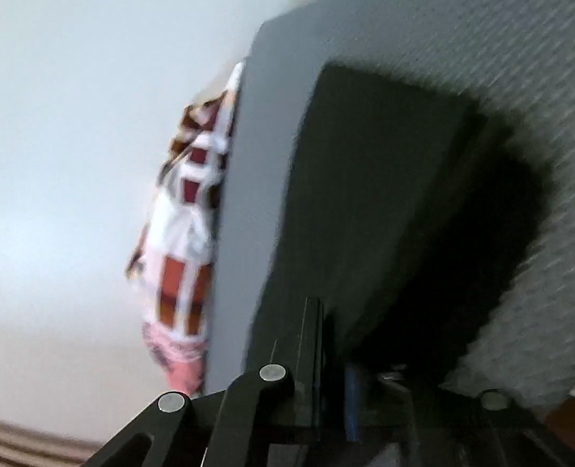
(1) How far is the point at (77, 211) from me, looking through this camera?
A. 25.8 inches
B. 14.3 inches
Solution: A.
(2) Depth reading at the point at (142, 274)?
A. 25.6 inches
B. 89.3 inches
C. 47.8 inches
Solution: A.
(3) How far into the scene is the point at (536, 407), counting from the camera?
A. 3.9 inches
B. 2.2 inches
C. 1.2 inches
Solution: B.
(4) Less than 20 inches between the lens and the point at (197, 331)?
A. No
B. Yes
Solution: A.
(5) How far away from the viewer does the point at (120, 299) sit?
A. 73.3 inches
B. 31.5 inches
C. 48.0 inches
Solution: B.
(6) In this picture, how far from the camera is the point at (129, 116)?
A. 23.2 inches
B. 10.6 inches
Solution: A.
